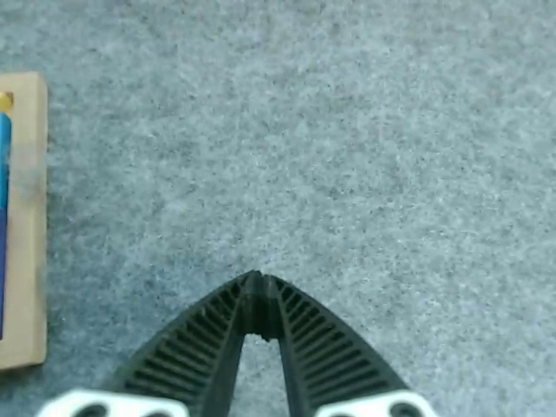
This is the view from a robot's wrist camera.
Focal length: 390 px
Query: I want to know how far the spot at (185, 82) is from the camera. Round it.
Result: 0.18 meters
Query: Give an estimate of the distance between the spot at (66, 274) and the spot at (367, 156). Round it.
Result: 0.13 meters
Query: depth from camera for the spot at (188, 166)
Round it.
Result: 0.17 meters
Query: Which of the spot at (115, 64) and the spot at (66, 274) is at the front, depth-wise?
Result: the spot at (66, 274)
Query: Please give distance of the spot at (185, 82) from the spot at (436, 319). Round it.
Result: 0.15 meters
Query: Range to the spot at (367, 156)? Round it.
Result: 0.17 meters
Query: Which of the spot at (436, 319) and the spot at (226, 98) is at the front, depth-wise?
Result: the spot at (436, 319)
